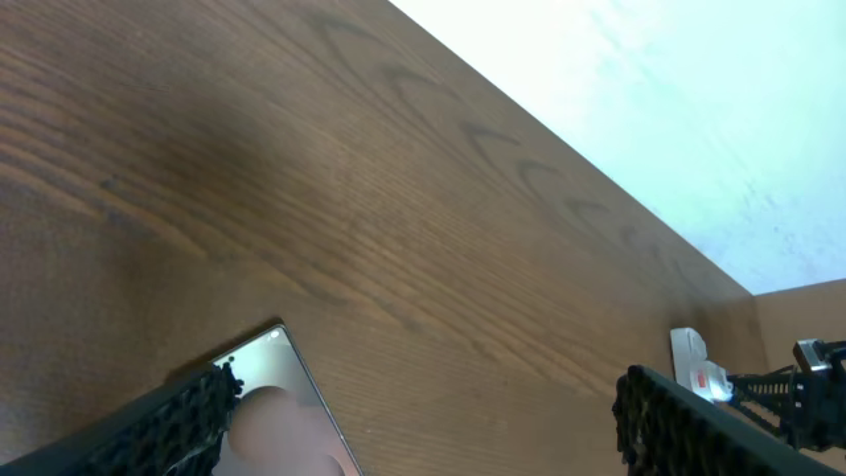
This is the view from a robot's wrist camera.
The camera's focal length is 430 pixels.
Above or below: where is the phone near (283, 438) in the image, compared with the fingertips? The phone near (283, 438) appears below the fingertips in the image.
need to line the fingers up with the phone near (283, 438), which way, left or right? Hmm, left.
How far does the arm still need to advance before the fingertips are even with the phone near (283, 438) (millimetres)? About 114 millimetres.
